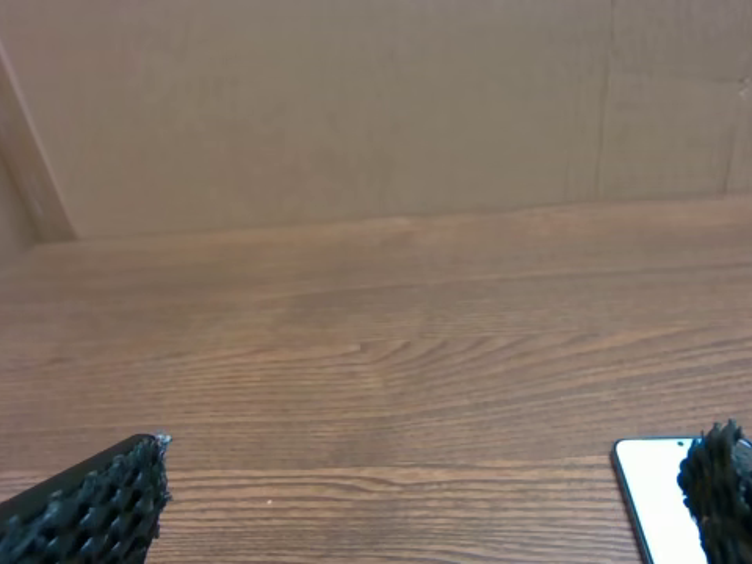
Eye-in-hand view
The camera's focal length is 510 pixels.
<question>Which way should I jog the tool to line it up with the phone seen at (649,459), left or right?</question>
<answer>right</answer>
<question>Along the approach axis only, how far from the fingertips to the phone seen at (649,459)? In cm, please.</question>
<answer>14.3</answer>
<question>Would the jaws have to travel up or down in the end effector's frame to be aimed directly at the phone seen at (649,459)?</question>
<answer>down</answer>
